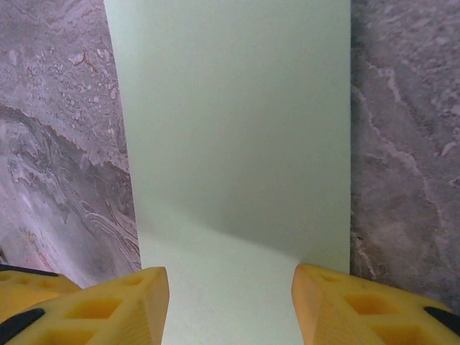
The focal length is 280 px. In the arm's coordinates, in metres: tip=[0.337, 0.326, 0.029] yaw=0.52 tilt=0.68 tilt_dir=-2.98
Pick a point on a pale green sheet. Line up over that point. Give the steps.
Pale green sheet: at (235, 85)
Going straight down, the gripper lands at: (253, 263)
Error right in the image ≈ -0.005 m
Error up in the image ≈ 0.063 m
Image right, in the arm's axes = (cos(yaw), sin(yaw)) = (cos(0.52), sin(0.52)) = (0.868, 0.497)
Image up, in the arm's axes = (-sin(yaw), cos(yaw)) = (-0.497, 0.868)
Move = error right × image right + error up × image up = -0.005 × (0.868, 0.497) + 0.063 × (-0.497, 0.868) = (-0.036, 0.052) m
Goal = tip + move = (0.337, 0.326) + (-0.036, 0.052) = (0.301, 0.378) m
Distance to move = √((-0.036)² + 0.052²) = 0.063 m
Lined up already (within 0.02 m)? 0.063 ≥ 0.02, so no
